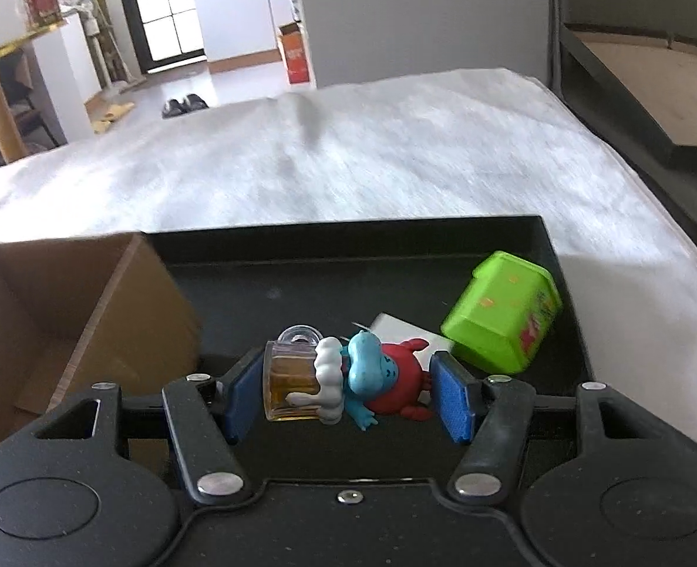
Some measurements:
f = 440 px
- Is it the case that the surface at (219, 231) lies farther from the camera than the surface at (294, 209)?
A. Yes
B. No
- B
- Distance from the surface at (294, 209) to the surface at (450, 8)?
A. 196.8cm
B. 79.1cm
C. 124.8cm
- C
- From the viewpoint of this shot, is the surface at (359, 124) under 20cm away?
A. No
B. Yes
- A
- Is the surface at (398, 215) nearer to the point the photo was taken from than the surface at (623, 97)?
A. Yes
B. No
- A
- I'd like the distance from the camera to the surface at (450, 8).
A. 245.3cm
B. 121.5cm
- B
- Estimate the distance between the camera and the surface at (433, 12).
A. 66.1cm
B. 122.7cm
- B
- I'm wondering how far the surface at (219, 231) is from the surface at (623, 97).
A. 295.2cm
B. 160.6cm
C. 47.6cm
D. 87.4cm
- C
